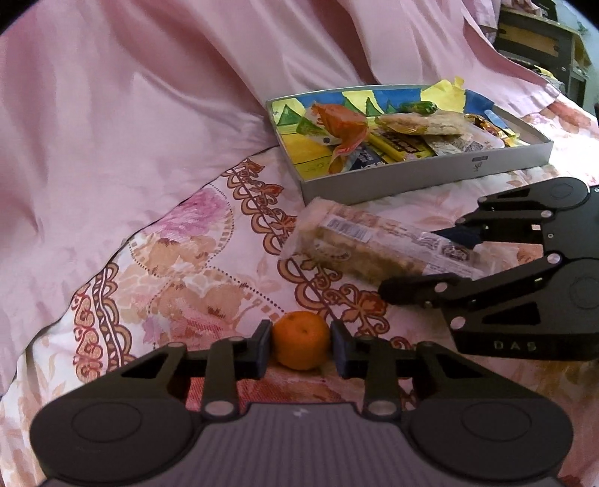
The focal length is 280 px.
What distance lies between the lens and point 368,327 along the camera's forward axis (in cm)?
16.0

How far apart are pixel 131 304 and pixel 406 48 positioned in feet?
1.812

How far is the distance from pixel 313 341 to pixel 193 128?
0.334 m

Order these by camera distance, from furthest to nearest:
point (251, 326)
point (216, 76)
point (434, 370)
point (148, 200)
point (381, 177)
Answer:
point (216, 76), point (148, 200), point (381, 177), point (251, 326), point (434, 370)

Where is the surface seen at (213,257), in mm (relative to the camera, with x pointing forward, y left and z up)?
(203, 66, 2)

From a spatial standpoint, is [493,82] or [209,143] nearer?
[209,143]

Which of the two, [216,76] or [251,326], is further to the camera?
[216,76]

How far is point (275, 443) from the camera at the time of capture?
0.047 m

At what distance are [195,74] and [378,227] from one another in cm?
33.8

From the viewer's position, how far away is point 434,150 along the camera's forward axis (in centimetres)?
25.3

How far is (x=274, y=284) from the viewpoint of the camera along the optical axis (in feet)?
0.611

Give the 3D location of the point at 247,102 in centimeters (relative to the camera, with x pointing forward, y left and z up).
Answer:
(35.9, 7.9, 23.3)

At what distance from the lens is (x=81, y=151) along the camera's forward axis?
25.1cm

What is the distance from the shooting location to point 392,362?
82mm

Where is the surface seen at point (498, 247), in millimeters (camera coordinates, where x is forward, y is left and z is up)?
(182, -158, 10)

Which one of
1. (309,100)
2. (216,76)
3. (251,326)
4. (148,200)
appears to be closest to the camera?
(251,326)

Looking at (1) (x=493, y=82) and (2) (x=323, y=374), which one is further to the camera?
(1) (x=493, y=82)

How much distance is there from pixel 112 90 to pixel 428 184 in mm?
412

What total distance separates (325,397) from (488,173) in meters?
0.272

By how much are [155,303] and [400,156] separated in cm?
25.8

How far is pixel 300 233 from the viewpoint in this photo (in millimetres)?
184

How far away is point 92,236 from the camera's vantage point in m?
0.228

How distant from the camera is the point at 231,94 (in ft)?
1.125
